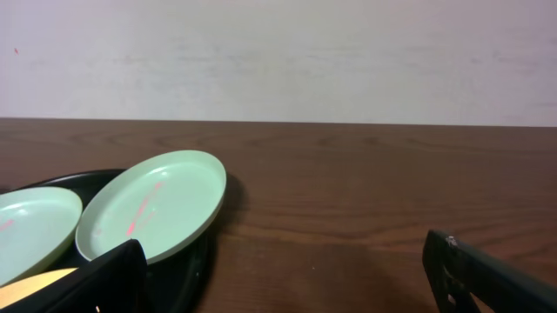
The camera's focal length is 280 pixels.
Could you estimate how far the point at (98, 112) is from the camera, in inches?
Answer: 27 in
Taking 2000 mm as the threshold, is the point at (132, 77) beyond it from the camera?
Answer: no
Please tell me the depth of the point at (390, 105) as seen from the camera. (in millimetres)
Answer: 583 mm
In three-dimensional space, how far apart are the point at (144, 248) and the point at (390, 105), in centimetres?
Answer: 51 cm
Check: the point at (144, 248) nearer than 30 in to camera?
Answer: yes
